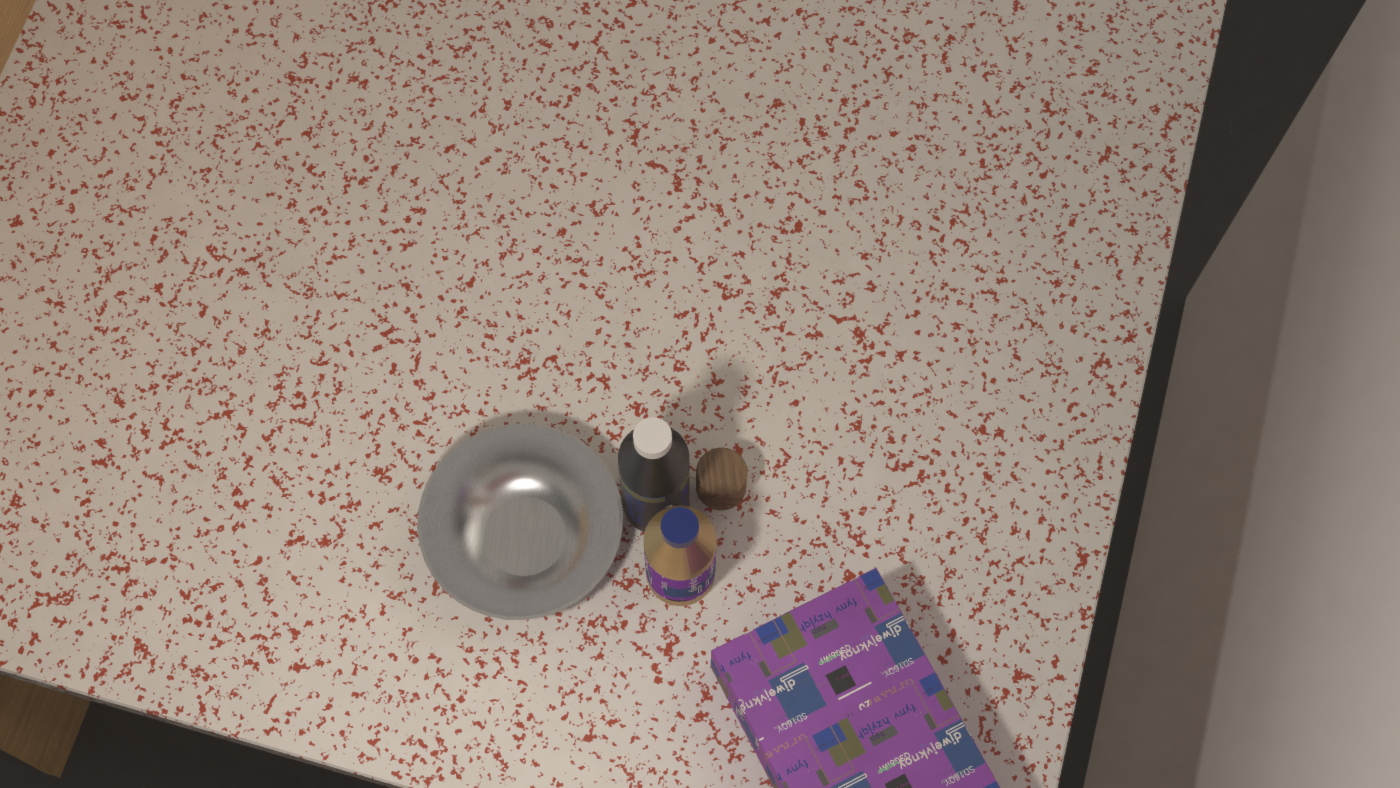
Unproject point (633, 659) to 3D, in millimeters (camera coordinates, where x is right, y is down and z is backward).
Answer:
(-56, 222, -1588)

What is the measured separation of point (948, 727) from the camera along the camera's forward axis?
1.507 metres

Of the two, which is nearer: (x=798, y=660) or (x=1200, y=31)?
(x=798, y=660)

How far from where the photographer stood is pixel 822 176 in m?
1.749

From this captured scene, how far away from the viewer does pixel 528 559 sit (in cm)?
161.4

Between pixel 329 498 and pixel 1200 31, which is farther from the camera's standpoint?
pixel 1200 31

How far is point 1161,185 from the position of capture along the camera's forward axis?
1.747m

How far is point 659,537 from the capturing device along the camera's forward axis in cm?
150.4

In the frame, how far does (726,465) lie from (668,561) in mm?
130

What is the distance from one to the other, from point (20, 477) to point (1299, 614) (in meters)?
1.082

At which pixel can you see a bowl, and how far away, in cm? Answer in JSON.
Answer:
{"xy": [520, 521], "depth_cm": 162.6}

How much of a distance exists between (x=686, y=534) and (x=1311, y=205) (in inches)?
32.81

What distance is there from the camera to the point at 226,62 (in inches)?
70.41

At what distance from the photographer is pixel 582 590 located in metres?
1.568

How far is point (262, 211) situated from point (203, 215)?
5.4 centimetres

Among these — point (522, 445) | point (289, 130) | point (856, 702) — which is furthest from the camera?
point (289, 130)

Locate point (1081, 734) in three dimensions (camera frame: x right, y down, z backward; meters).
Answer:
(0.485, 0.433, -2.419)

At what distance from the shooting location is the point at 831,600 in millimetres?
1543
